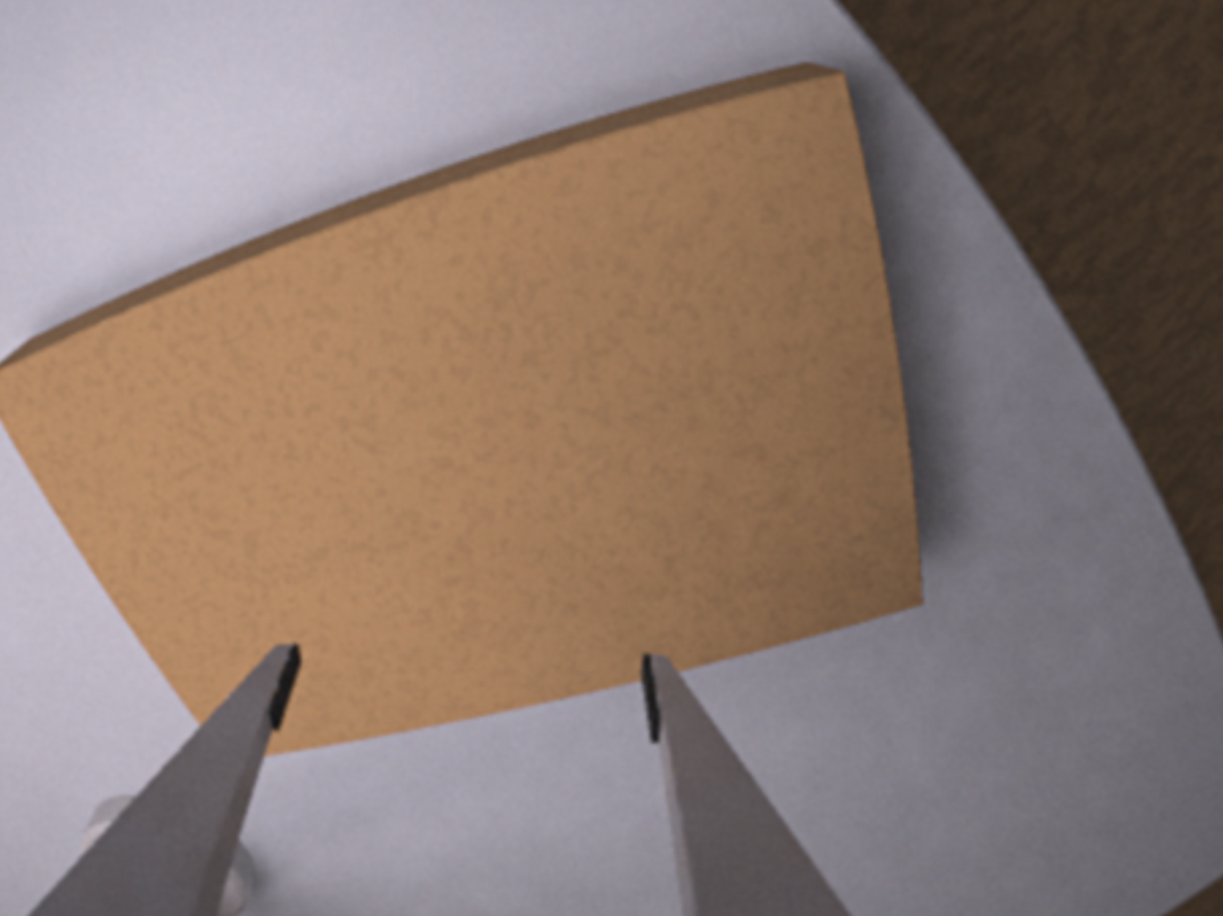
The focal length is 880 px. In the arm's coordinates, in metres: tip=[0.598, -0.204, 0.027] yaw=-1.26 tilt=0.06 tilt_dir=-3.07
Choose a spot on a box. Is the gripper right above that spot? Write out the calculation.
Box: at (502, 421)
Going straight down, the gripper lands at: (490, 465)
Gap right in the picture ≈ 0.002 m
Gap up in the picture ≈ 0.013 m
Picture right, in the arm's axes = (cos(yaw), sin(yaw)) = (cos(-1.26), sin(-1.26)) = (0.306, -0.952)
Picture up, in the arm's axes = (-sin(yaw), cos(yaw)) = (0.952, 0.306)
Move = gap right × picture right + gap up × picture up = 0.002 × (0.306, -0.952) + 0.013 × (0.952, 0.306) = (0.013, 0.002) m
New position = tip + move = (0.598, -0.204) + (0.013, 0.002) = (0.611, -0.202) m
Length of the move = √(0.013² + 0.002²) = 0.013 m
Lined up (within 0.02 m)? 0.013 < 0.02, so yes
